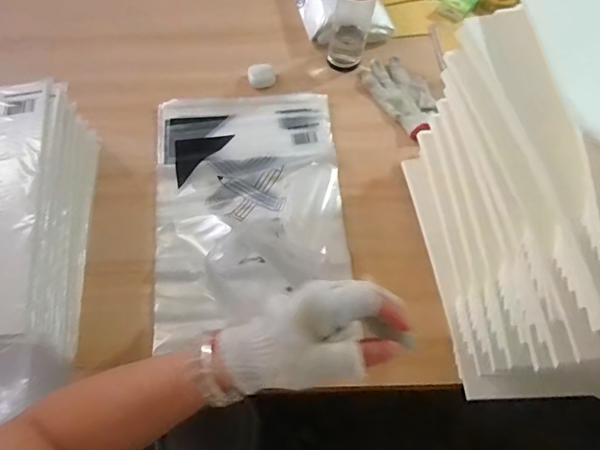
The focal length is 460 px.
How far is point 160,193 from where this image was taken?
72.7cm

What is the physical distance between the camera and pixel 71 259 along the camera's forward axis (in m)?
0.614

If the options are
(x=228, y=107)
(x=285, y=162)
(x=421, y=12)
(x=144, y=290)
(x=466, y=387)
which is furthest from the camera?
(x=421, y=12)

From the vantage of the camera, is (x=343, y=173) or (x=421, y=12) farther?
(x=421, y=12)

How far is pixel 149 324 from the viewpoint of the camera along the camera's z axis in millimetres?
641

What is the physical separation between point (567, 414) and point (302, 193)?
3.940 ft

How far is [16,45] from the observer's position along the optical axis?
98.4 cm

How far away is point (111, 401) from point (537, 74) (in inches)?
18.33

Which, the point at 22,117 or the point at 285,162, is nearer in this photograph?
the point at 22,117

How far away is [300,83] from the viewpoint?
2.832 feet

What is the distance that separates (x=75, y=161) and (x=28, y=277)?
23.4 cm

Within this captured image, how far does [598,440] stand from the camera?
1.412 meters

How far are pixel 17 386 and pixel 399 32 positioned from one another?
0.886 metres

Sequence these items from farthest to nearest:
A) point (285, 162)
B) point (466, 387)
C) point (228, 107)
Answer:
point (228, 107), point (285, 162), point (466, 387)

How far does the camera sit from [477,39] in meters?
0.518

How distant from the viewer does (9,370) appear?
1.523 ft

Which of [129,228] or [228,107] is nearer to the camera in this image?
[129,228]

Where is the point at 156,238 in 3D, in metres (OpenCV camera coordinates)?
(-0.227, 0.020, 0.701)

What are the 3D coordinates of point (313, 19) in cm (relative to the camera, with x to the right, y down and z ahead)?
(2.2, -40.2, 89.6)

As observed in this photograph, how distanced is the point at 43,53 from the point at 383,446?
1.320 meters

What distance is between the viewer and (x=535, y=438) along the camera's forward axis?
4.688 feet

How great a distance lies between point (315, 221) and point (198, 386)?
0.359 metres

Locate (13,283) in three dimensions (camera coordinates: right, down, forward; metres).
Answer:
(-0.329, 0.067, 0.493)
